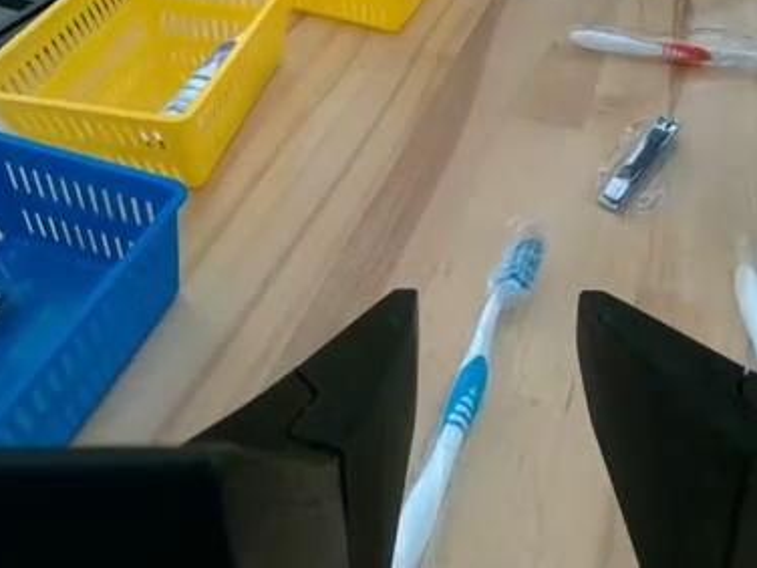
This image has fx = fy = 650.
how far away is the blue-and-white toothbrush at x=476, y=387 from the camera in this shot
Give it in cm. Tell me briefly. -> Maybe 25.4 cm.
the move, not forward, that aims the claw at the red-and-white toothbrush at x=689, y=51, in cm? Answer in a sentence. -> Move 15.2 cm right and 0.8 cm up.
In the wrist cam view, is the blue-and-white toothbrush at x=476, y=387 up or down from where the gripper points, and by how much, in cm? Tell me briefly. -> Approximately 9.6 cm down.
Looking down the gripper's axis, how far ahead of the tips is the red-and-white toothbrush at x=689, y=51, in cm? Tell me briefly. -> Approximately 34.5 cm.
